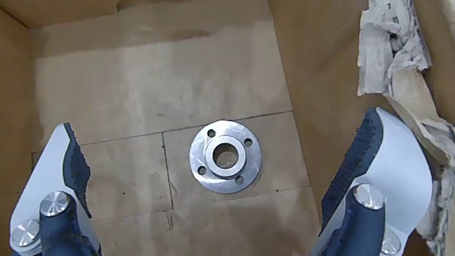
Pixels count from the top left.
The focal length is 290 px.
(1) Can you estimate how wide the round metal flange @ (224,153) actually is?
Solution: 5.5 cm
(2) How far is the round metal flange @ (224,153) from where the picture was taken?
Solution: 22.1 cm
